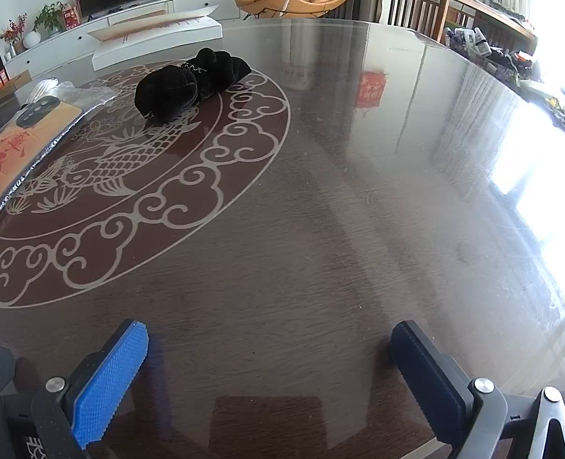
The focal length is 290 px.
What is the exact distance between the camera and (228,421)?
0.090m

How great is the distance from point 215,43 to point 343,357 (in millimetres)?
425

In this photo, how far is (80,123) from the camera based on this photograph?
216mm

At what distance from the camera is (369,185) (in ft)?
0.555

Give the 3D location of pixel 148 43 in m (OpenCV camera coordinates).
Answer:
(-0.205, -0.297, 0.353)

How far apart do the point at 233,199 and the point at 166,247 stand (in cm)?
4.5

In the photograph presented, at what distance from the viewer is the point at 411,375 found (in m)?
0.089

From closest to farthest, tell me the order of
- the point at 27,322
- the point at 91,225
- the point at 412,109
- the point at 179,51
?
the point at 27,322 < the point at 91,225 < the point at 412,109 < the point at 179,51

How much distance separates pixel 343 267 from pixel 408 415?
74 mm

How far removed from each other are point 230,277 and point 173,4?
2.828 metres

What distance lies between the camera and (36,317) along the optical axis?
0.345 ft

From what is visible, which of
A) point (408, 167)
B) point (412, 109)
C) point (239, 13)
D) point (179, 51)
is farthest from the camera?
point (239, 13)

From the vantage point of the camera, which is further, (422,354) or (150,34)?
(150,34)

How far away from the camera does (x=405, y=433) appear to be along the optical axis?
0.087m

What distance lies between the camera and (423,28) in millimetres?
1538

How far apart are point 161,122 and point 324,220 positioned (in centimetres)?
15.4

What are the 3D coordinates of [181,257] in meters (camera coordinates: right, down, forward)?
(-0.049, 0.013, 0.133)

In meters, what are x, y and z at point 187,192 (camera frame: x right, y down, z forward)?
(-0.055, -0.021, 0.160)

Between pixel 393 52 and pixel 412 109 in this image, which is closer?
pixel 412 109

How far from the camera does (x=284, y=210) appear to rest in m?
0.154

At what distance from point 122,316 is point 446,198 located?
0.197 meters

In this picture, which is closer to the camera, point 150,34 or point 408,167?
point 408,167

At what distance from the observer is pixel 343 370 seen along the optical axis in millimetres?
104
